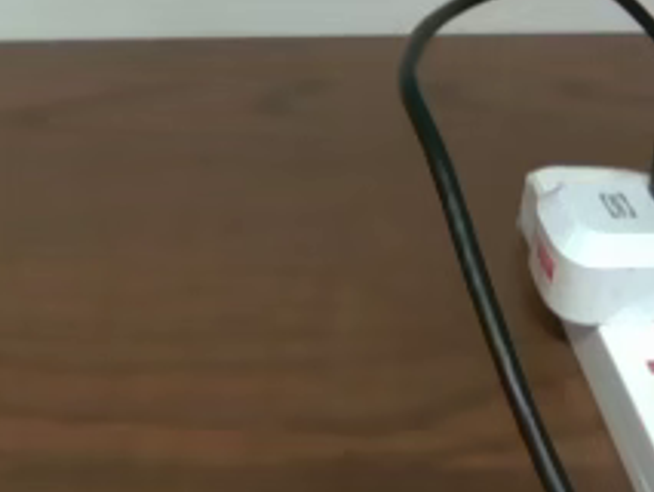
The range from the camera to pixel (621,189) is 0.354 m.
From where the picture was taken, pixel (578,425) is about 0.340 m away.
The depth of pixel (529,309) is 0.389 m.
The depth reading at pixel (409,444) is 0.333 m.
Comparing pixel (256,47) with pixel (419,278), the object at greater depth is pixel (256,47).
